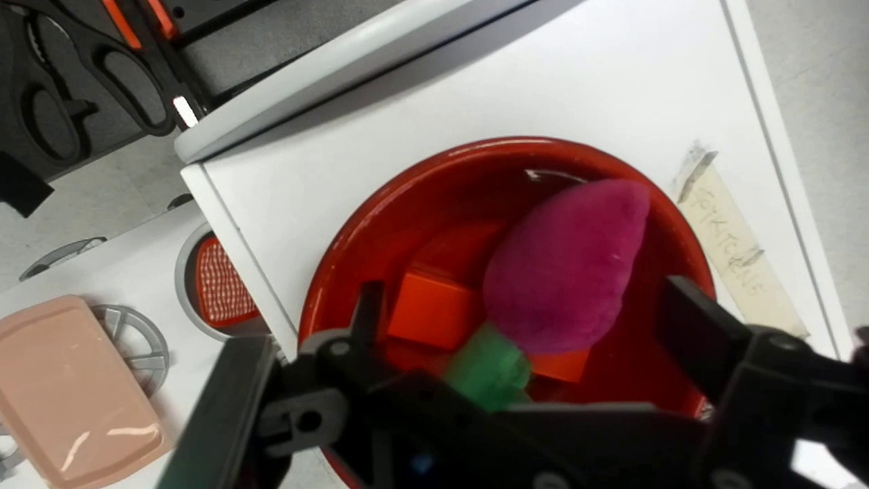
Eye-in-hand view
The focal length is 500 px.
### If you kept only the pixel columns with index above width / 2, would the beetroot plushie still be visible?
yes

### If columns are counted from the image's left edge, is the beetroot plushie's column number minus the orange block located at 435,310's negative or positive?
positive

